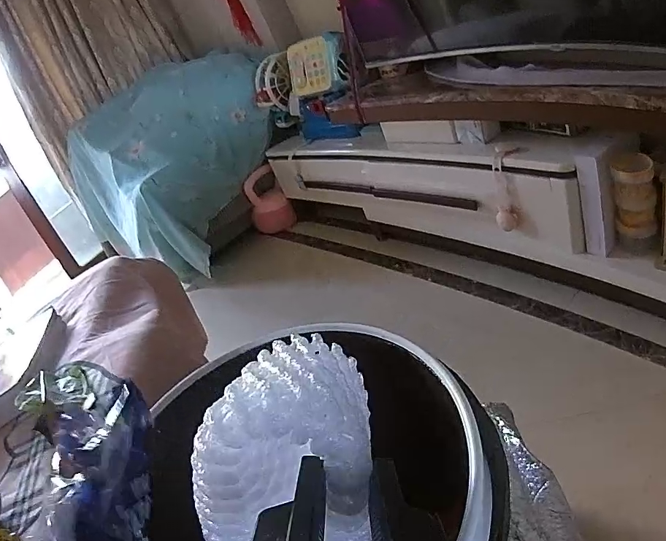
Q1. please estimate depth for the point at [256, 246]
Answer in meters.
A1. 1.74 meters

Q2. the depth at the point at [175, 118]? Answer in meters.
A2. 1.64 meters

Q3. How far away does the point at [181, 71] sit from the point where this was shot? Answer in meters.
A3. 1.76 meters

